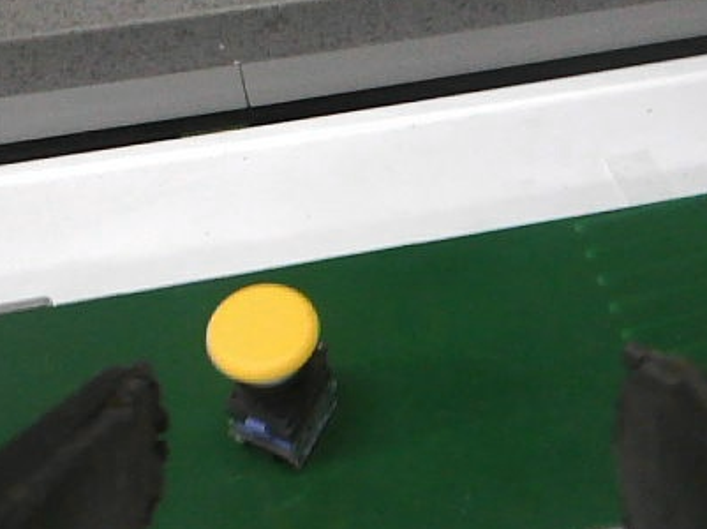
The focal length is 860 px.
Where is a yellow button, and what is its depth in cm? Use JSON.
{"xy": [265, 328], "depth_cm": 27.9}
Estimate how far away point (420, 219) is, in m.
0.502
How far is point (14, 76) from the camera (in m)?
0.491
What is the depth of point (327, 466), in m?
0.340
